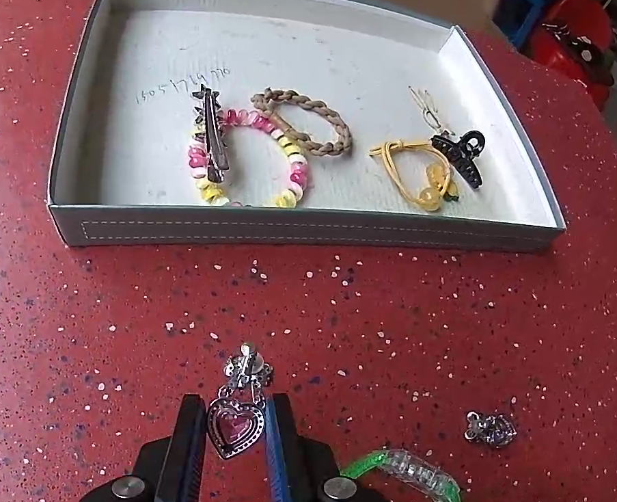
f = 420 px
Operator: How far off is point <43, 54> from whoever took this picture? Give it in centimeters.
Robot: Roughly 22.3 centimeters from the viewpoint.
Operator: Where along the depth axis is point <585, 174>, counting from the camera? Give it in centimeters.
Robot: Roughly 35.9 centimeters.
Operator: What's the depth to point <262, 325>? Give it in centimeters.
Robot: Approximately 18.4 centimeters.
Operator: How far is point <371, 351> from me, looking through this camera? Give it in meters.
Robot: It's about 0.195 meters away.
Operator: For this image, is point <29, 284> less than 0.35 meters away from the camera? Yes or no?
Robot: Yes
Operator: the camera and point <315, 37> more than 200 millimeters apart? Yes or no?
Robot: Yes
